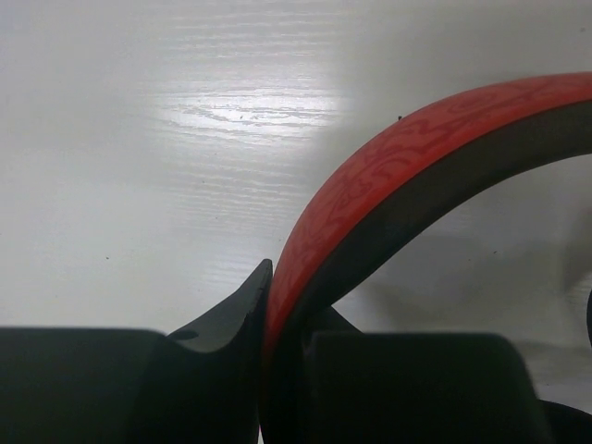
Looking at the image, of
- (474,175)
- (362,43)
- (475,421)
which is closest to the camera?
(475,421)

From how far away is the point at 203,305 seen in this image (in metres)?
0.225

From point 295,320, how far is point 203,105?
5.43 inches

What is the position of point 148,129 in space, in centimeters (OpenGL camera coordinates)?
(-7.9, 5.1, -19.3)

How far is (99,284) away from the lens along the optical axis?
0.232 meters

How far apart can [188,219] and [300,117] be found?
0.085 metres

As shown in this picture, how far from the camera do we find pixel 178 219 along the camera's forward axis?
0.208 metres

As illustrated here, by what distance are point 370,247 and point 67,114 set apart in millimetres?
196

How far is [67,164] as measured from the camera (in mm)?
208

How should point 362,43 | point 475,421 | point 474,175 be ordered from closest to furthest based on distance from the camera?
1. point 475,421
2. point 474,175
3. point 362,43

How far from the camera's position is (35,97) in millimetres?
197

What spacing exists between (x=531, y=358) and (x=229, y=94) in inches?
8.55

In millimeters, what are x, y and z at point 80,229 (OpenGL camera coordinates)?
(-132, -3, -221)

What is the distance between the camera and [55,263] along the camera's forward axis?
232 mm

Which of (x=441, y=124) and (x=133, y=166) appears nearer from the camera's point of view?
(x=441, y=124)

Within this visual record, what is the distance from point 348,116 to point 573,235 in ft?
0.411

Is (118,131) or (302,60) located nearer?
(302,60)

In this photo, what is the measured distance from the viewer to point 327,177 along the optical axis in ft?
0.611

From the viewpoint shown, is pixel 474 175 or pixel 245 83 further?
pixel 245 83

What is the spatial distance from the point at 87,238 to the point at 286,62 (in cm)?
15.8

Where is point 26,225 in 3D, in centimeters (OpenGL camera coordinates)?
(-17.0, 0.0, -22.6)

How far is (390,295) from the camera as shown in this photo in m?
0.202

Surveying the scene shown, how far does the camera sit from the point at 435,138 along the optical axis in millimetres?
73
